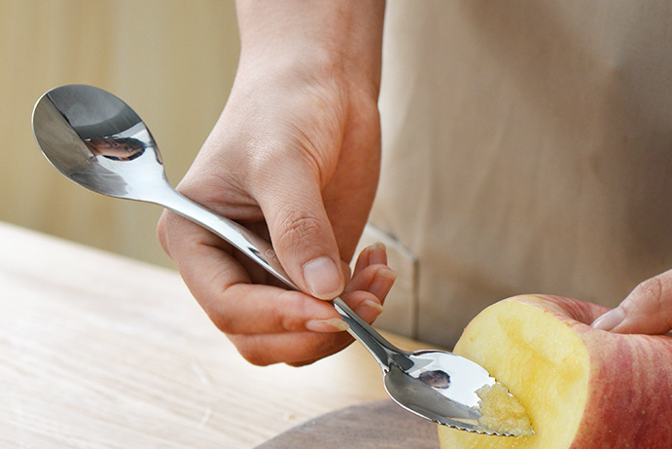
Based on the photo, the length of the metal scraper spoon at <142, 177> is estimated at 17.3 centimetres.
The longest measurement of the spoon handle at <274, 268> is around 8.4 centimetres.
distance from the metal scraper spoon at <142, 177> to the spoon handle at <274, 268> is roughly 5.3 centimetres
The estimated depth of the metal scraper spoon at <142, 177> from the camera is 42.9 centimetres.
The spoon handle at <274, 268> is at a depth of 40.9 centimetres.
